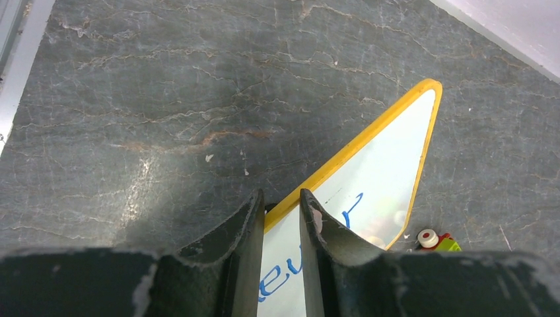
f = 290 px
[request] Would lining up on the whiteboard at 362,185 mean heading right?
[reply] Yes
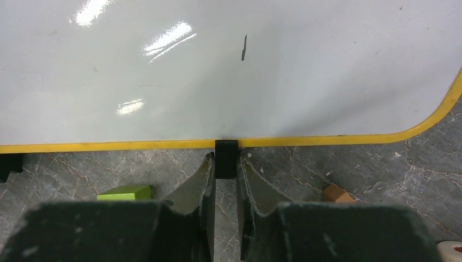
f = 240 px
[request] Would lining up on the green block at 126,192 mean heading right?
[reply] No
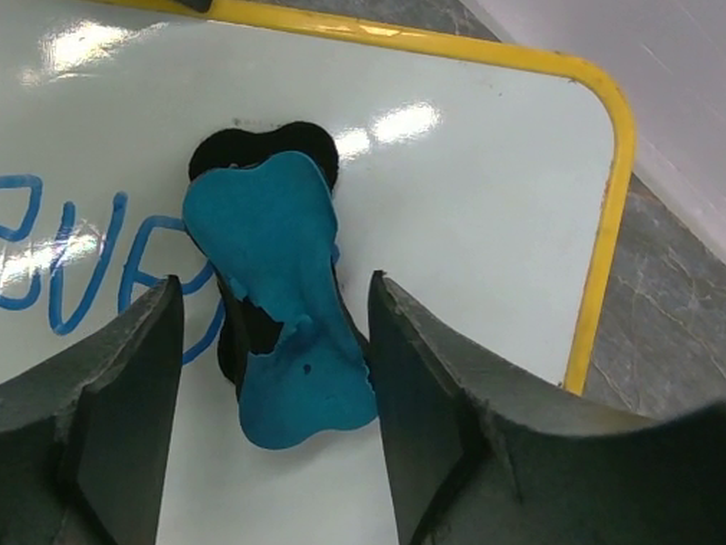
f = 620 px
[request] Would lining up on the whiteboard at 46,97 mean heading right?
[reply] No
